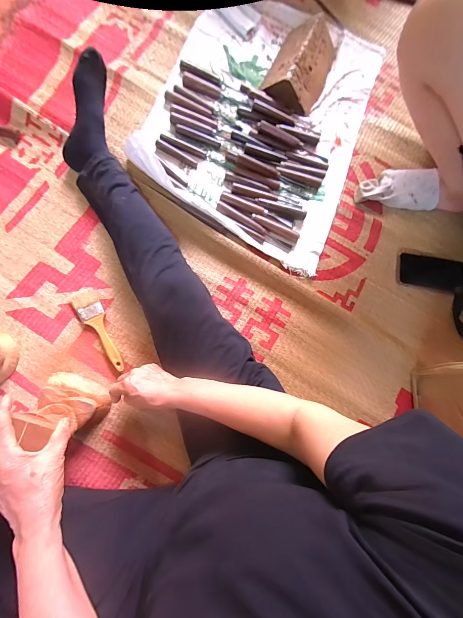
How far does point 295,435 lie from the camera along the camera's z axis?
34.5 cm

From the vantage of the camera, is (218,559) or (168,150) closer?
(218,559)

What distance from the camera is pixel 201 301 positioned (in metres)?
0.482

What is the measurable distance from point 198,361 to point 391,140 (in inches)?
27.77

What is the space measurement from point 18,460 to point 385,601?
0.375m

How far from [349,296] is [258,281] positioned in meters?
0.208

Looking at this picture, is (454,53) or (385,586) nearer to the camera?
(385,586)

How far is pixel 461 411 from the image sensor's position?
499mm

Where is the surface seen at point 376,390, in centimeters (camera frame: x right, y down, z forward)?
(30.8, 17.4, 60.5)

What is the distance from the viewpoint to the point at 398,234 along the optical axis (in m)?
0.673

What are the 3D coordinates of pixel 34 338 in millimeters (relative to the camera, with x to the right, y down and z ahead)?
(-382, 57, 553)

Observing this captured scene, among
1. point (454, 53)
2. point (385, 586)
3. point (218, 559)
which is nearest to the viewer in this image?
point (385, 586)

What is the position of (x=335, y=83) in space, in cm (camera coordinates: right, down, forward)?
(25.6, -55.4, 70.3)

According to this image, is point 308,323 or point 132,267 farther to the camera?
point 308,323

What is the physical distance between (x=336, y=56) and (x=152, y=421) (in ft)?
3.126

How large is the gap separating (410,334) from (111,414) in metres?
0.653

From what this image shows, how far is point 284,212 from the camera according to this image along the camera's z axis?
2.106 ft

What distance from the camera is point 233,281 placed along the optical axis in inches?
24.31

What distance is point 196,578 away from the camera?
0.758 ft

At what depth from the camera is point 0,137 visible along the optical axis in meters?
0.605

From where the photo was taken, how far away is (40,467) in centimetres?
33.7

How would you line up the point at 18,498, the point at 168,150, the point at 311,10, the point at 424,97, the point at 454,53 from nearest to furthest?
the point at 18,498 → the point at 454,53 → the point at 424,97 → the point at 168,150 → the point at 311,10

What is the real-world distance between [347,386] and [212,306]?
13.37 inches
